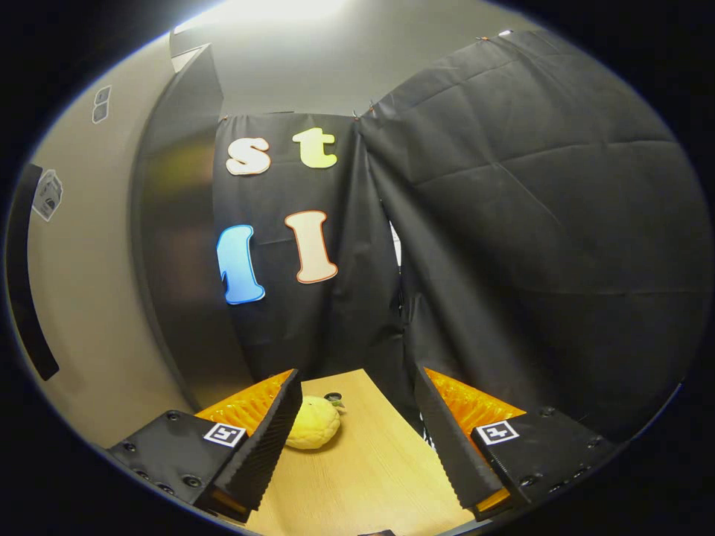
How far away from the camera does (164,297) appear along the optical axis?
0.764ft

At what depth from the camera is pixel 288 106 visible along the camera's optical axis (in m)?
0.922

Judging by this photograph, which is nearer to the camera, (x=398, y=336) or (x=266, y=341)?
(x=266, y=341)

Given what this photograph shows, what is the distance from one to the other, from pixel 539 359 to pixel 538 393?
12.7cm

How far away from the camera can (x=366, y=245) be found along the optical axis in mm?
940

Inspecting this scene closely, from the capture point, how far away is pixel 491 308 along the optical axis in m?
0.583

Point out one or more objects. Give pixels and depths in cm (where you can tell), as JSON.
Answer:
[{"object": "dark upright panel", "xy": [178, 260], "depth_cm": 29.3}, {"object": "wooden table", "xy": [371, 476]}, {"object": "yellow fruit", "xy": [314, 423], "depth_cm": 41.4}]

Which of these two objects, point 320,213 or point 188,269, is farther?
point 320,213

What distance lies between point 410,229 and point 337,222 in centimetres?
29.8

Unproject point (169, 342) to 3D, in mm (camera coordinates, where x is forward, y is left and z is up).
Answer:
(215, 239, -104)

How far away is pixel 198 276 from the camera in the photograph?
1.206 ft

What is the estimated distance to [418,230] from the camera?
0.789 m

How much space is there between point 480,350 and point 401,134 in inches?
35.22

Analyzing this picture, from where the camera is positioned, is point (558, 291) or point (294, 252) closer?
point (558, 291)

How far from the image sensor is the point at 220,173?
0.743 meters

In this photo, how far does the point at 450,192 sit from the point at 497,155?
0.640 ft

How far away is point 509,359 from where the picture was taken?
0.522 metres

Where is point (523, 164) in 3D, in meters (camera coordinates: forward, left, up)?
(0.408, -0.391, 0.283)
